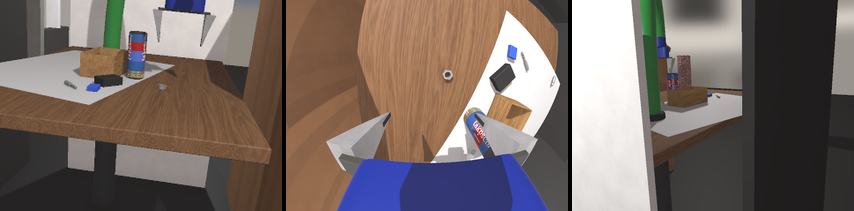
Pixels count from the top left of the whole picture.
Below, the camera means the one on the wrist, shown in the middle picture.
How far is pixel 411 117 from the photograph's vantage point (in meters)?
0.271

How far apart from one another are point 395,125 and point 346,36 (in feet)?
1.129

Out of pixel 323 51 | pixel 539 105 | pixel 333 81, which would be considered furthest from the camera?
pixel 539 105

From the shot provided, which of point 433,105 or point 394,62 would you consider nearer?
point 394,62

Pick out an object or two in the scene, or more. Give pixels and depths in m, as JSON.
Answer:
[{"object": "can", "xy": [477, 132], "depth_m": 0.191}, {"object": "bin", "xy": [515, 113], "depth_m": 0.259}, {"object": "bulb", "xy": [471, 155], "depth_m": 0.308}, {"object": "block", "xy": [503, 77], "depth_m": 0.210}, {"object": "plug", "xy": [525, 62], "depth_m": 0.202}, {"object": "nut", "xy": [449, 76], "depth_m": 0.225}]

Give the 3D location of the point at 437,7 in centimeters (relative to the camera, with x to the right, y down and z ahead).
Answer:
(2.1, -20.7, 16.8)

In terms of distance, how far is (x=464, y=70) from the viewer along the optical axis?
0.226 meters

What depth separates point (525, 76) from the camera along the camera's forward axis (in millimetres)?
227

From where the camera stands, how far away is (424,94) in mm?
247

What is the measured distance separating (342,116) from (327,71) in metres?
0.177

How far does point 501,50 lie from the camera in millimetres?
203

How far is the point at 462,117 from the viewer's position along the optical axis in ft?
0.900

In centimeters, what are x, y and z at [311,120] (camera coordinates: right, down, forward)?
(-29.5, 3.8, 16.9)

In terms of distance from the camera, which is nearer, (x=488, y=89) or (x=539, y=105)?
(x=488, y=89)

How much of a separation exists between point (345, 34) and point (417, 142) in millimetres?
425

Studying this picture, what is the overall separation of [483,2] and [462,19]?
0.086 meters

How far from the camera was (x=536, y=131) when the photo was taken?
0.323 metres

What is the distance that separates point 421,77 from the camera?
231 mm
